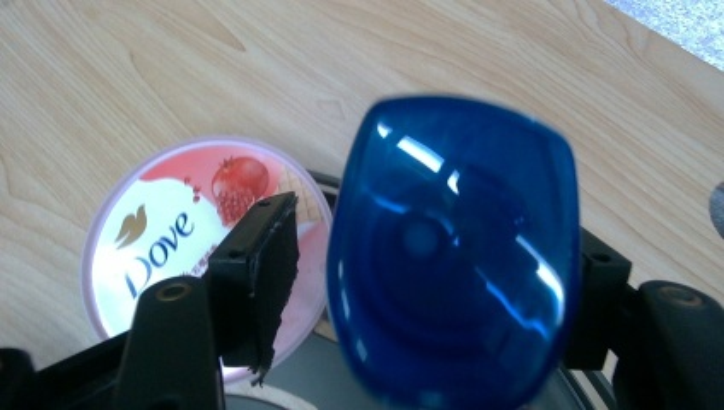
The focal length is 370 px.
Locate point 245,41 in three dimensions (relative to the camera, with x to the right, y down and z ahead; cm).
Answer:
(-7.8, -11.1, 25.0)

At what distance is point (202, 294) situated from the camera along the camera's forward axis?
6.8cm

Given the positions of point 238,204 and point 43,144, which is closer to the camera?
point 238,204

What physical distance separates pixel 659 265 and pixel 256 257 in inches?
9.56

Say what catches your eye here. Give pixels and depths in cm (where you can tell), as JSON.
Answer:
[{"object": "blue translucent container", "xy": [461, 257]}, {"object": "jar", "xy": [171, 238], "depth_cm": 14.1}]

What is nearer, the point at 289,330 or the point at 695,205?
the point at 289,330

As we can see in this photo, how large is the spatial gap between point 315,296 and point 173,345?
0.083m

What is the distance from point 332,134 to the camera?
0.233 m

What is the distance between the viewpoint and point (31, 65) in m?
0.240

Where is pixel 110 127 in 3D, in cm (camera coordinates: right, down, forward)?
(-15.7, -4.9, 23.1)

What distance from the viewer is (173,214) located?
144 mm

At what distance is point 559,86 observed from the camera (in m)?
0.246

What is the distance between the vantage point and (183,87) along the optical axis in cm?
24.0

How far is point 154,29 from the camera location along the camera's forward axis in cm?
25.1

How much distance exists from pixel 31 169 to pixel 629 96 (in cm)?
38.2

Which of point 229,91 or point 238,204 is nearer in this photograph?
point 238,204

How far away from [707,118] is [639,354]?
26.6cm

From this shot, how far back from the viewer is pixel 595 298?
0.074m
